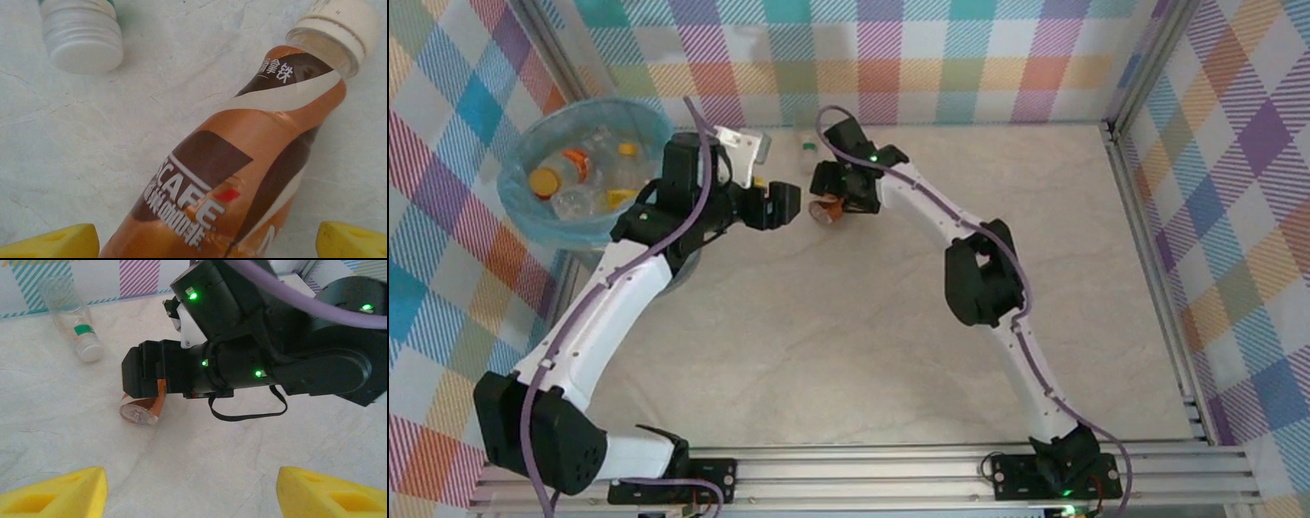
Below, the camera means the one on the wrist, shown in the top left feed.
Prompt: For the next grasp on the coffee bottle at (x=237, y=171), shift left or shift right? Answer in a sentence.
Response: Relative to the gripper, the coffee bottle at (x=237, y=171) is on the right.

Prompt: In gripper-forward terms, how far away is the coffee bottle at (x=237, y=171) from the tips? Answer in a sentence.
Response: The forward distance from the fingertips along the approach axis to the coffee bottle at (x=237, y=171) is 7 mm.

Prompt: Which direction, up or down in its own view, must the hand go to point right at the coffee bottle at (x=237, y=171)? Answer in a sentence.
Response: In image space, the end effector points at the coffee bottle at (x=237, y=171) after moving up.

